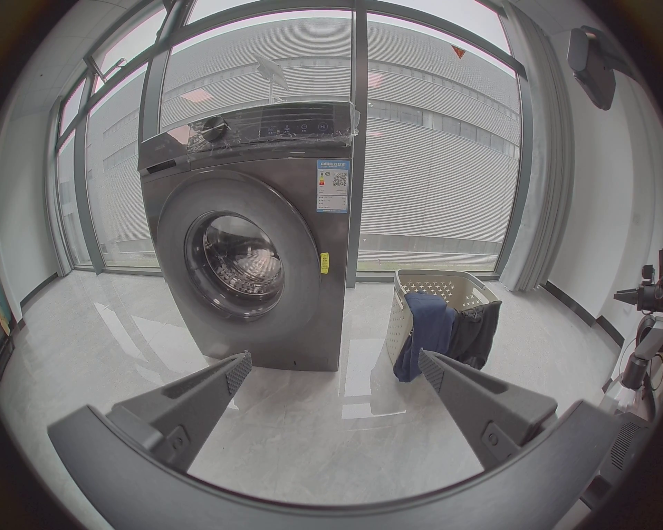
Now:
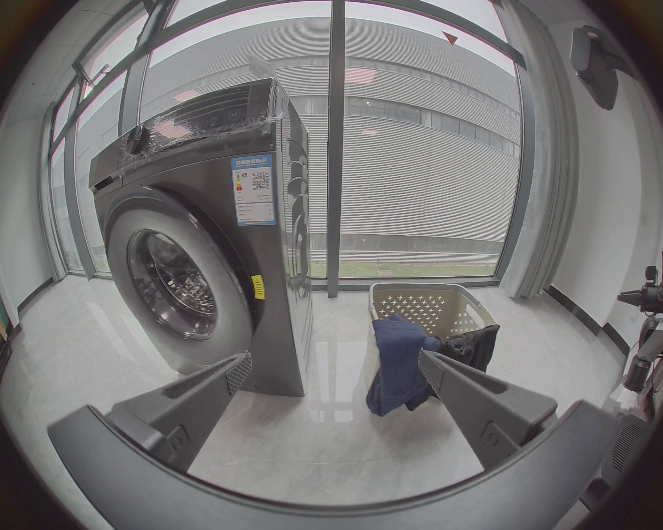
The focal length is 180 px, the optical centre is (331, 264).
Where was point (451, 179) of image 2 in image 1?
[456, 182]
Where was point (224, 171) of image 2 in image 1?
[310, 169]
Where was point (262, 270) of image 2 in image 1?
[330, 249]
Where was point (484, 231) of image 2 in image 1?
[484, 230]
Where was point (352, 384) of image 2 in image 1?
[378, 360]
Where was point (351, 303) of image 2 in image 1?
[368, 293]
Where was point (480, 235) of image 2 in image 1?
[481, 233]
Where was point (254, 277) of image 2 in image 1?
[322, 255]
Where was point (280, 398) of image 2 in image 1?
[315, 373]
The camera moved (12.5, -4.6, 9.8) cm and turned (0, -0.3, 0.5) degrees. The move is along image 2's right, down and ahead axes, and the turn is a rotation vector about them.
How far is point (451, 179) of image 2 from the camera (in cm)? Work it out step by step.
Match in image 1: (456, 182)
Lens distortion: too large to triangulate
Depth ≈ 95.9 cm
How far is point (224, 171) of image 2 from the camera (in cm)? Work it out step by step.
Match in image 1: (310, 169)
Lens distortion: too large to triangulate
Depth ≈ 23.7 cm
